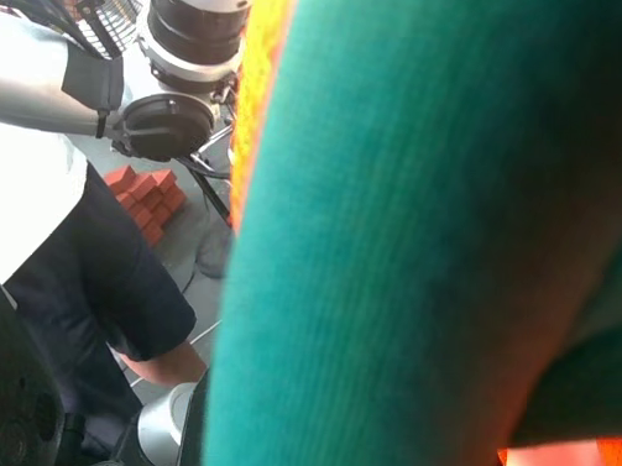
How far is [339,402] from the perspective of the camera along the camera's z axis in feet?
0.185

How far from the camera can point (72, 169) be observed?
682 mm

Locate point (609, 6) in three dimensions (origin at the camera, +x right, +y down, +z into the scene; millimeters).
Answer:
(30, -23, 52)

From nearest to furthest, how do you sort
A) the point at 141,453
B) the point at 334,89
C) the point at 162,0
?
the point at 334,89
the point at 162,0
the point at 141,453

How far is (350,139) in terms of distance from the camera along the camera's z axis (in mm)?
55

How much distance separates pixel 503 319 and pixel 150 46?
0.283 metres

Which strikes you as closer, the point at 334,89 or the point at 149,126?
the point at 334,89

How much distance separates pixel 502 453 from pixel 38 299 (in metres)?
0.679

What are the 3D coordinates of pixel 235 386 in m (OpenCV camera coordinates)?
(-0.010, 0.019, 0.060)

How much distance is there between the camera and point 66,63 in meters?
0.308

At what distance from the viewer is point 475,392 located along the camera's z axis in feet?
0.204

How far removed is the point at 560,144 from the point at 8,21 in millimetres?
345

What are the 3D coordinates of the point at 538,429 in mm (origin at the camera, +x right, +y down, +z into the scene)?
(35, 30, 75)

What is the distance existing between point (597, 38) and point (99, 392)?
0.742 m

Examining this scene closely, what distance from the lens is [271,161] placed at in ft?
0.187

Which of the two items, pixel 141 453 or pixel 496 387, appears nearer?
pixel 496 387

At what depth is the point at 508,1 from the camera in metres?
0.052

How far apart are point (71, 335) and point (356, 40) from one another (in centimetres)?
70.6

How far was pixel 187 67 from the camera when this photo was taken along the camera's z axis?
0.961 feet

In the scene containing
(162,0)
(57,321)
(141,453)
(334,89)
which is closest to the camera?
(334,89)

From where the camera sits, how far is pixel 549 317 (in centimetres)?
6.4

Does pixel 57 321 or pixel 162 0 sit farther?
pixel 57 321
